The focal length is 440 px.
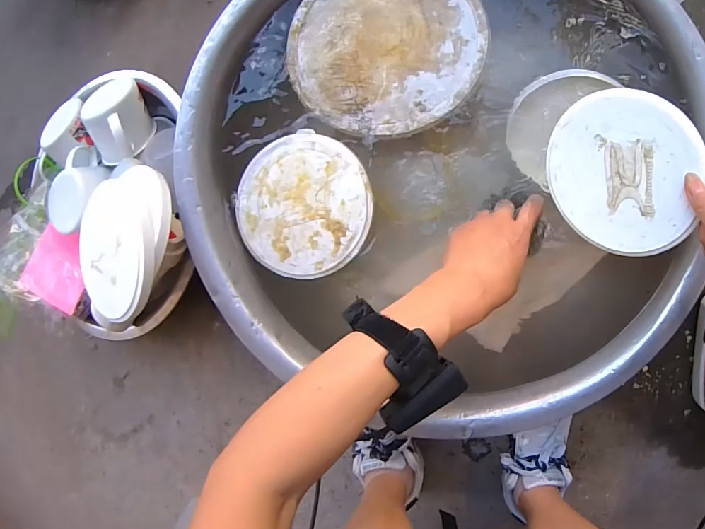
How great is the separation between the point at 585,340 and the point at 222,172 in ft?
1.447

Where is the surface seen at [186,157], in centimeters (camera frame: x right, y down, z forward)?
(-17.3, -10.9, 41.2)

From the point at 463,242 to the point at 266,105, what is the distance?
24.3 centimetres

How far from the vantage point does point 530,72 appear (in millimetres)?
418

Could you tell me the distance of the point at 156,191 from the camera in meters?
0.404

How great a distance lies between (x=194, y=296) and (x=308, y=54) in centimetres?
35.7

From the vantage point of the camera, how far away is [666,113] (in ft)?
0.847

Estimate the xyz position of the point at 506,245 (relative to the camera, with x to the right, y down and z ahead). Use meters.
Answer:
(0.130, -0.018, 0.353)

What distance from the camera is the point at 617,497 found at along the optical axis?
523 millimetres

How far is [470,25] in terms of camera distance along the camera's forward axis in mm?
372

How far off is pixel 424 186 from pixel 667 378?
0.446 m

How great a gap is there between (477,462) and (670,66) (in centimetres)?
57.3

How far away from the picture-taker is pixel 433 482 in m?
0.577

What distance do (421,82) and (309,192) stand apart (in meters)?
0.153

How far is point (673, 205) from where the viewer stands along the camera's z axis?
0.907 ft

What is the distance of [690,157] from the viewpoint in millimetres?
253

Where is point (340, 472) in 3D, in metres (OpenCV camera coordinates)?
(-0.031, 0.316, 0.619)

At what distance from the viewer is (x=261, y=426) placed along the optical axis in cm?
24.8
